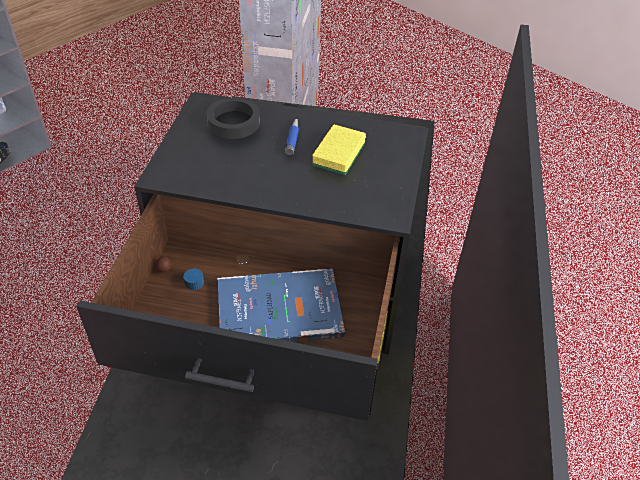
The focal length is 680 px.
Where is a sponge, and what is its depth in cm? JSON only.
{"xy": [339, 149], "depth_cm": 122.8}
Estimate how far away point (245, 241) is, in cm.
128.5
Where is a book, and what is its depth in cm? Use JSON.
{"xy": [282, 305], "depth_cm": 120.2}
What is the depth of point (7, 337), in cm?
224.0
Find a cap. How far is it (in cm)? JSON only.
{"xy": [193, 279], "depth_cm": 123.3}
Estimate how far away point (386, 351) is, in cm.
136.8
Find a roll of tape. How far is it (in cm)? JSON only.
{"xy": [235, 128], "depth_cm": 126.6}
